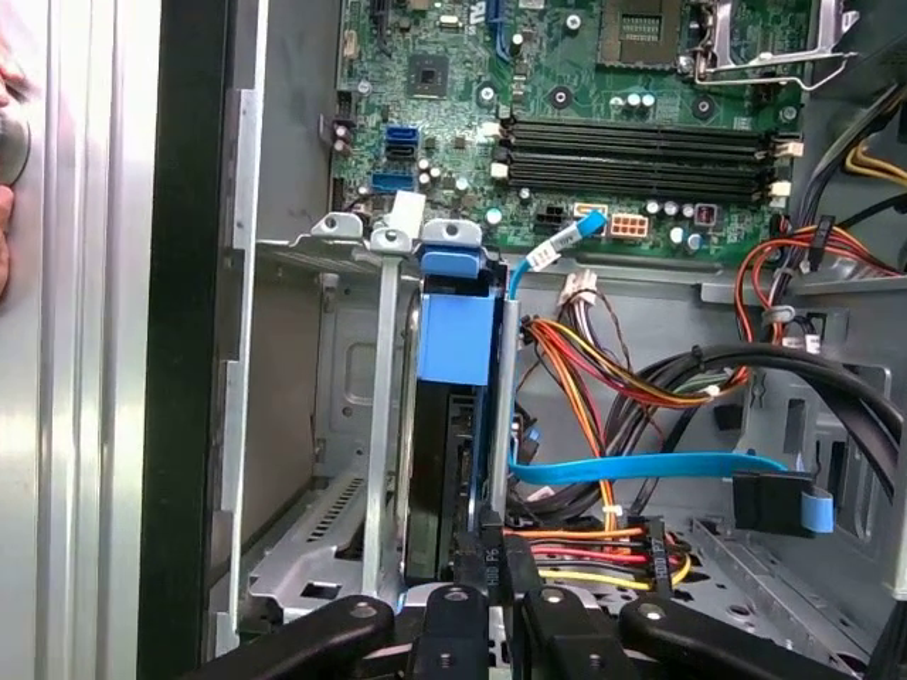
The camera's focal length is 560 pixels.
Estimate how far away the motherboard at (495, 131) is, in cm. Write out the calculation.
Actual size: about 24.6 cm
Edge pixels: (332, 131), (798, 131)
Size in the image = 798 - 332 = 466 px
Distance from the camera = focal length * actual size / size in the image = 560 * 24.6 / 466 = 29.6 cm
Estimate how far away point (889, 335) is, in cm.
21.6
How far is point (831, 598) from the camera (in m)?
0.240
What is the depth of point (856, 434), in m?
0.204
